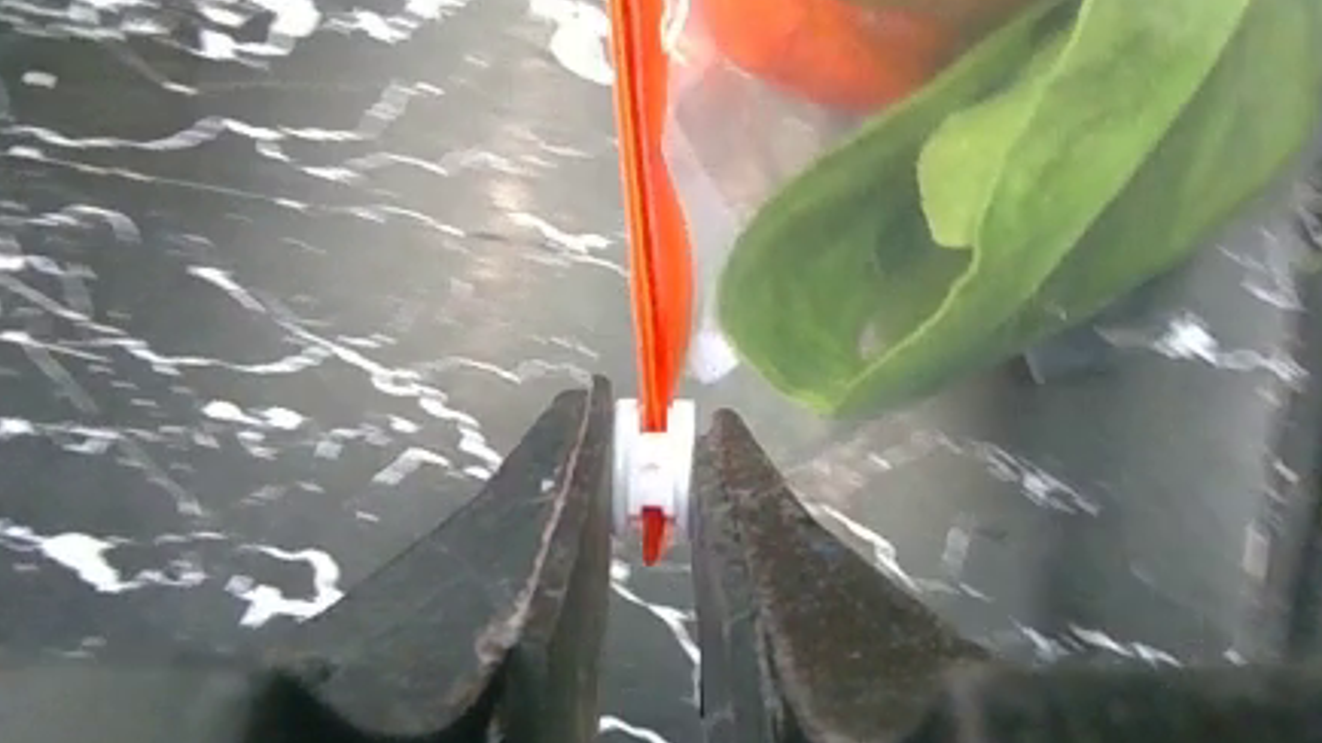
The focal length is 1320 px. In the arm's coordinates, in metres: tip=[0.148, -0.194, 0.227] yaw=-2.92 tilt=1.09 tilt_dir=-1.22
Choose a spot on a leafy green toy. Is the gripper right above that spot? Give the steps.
Leafy green toy: pixel (1107, 126)
Spot straight below the gripper: (869, 490)
Gap right in the image ~ 0.056 m
Gap up in the image ~ 0.050 m
Image right, in the arm's axes = (cos(yaw), sin(yaw)) = (cos(-2.92), sin(-2.92)) = (-0.976, -0.220)
Image up, in the arm's axes = (-sin(yaw), cos(yaw)) = (0.220, -0.976)
Move = gap right * image right + gap up * image up = 0.056 * (-0.976, -0.220) + 0.050 * (0.220, -0.976) = (-0.044, -0.061) m
New position = tip + move = (0.148, -0.194) + (-0.044, -0.061) = (0.104, -0.255) m
Distance to move = sqrt((-0.044)**2 + (-0.061)**2) = 0.075 m
Lined up (within 0.02 m)? 0.075 >= 0.02, so no
